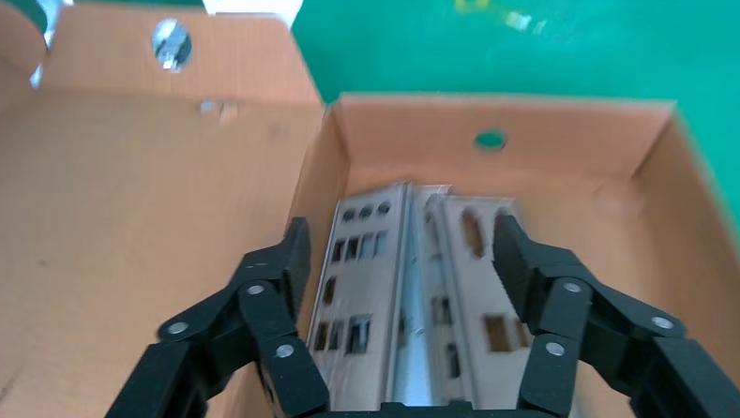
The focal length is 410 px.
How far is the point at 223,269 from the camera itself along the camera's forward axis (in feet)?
0.556

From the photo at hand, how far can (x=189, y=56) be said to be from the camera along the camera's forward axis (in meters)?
0.228

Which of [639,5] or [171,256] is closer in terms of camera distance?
[171,256]

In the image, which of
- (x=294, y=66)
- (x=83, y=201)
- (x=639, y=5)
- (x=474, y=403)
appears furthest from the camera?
(x=639, y=5)

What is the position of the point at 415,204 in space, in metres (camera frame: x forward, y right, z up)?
(0.224, 0.025, 0.002)

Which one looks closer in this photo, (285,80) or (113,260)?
(113,260)

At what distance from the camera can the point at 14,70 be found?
23.6 centimetres

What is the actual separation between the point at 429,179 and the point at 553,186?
2.86 inches

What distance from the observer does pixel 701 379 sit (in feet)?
0.264

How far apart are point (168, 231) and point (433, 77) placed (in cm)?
21.9

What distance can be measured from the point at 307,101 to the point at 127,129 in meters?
0.097

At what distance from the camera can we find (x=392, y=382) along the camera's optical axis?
171mm

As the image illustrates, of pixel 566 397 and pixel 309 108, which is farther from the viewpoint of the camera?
pixel 309 108

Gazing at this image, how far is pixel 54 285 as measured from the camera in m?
0.167

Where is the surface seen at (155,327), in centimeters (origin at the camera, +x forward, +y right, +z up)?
(15.5, -8.2, -4.5)

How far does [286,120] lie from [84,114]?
4.48 inches

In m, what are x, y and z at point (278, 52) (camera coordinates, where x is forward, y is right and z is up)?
(0.222, -0.050, 0.085)

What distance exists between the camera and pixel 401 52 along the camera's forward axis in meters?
0.332

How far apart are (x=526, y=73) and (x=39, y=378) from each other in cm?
32.7

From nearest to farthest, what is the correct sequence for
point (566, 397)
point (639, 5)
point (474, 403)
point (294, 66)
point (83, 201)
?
point (566, 397) < point (474, 403) < point (83, 201) < point (294, 66) < point (639, 5)

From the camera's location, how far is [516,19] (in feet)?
1.134

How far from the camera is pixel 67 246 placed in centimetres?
17.7

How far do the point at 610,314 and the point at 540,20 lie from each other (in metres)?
0.310
